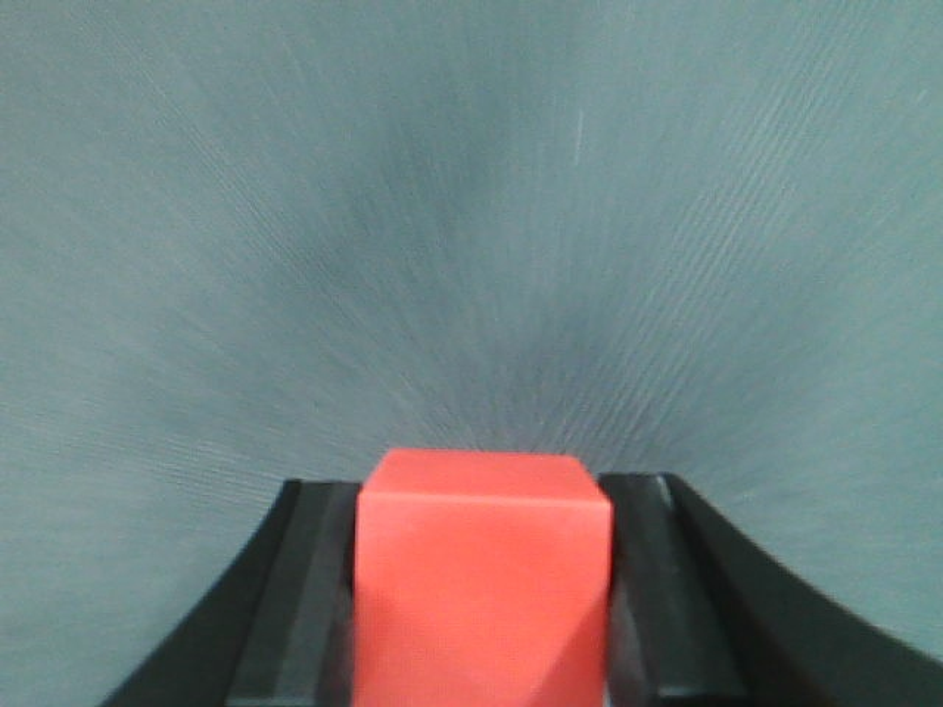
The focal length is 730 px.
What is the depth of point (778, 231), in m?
0.180
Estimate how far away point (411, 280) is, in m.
0.179
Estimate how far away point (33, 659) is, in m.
0.165
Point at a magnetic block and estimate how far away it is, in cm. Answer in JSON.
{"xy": [482, 558], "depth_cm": 9.6}
